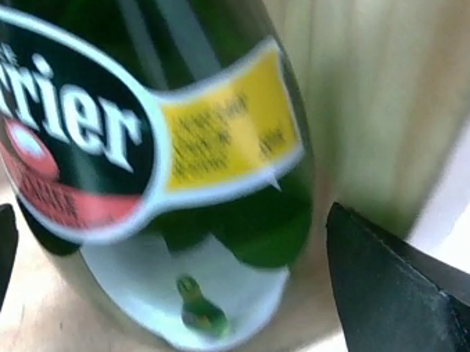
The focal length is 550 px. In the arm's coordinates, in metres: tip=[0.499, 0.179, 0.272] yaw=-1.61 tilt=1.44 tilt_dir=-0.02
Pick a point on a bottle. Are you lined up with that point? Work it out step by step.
Bottle: pixel (144, 100)
Spot straight below the gripper: (169, 221)
Gap right in the image ≈ 0.012 m, ignoring height (the point only appears left of the landing spot because of the viewpoint)
Gap up in the image ≈ -0.016 m, ignoring height (the point only appears above the landing spot because of the viewpoint)
Image right, in the arm's axes = (cos(yaw), sin(yaw)) = (cos(-1.61), sin(-1.61)) = (-0.039, -0.999)
Image up, in the arm's axes = (-sin(yaw), cos(yaw)) = (0.999, -0.039)
Move = gap right × image right + gap up × image up = 0.012 × (-0.039, -0.999) + (-0.016) × (0.999, -0.039) = (-0.016, -0.011) m
New position = tip + move = (0.499, 0.179) + (-0.016, -0.011) = (0.483, 0.168) m
Distance to move = √((-0.016)² + (-0.011)²) = 0.019 m
Lined up (within 0.02 m)? 0.019 < 0.02, so yes
